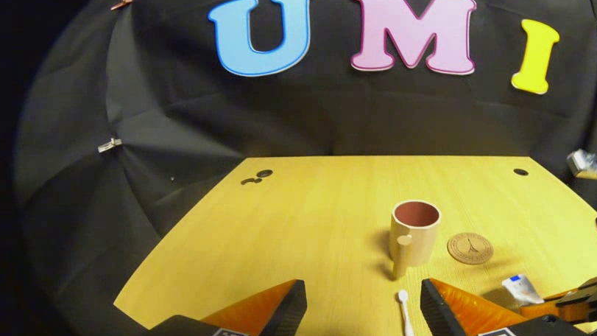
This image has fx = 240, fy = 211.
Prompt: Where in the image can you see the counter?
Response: (306,218)

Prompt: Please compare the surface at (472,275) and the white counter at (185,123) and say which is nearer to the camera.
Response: white counter not found

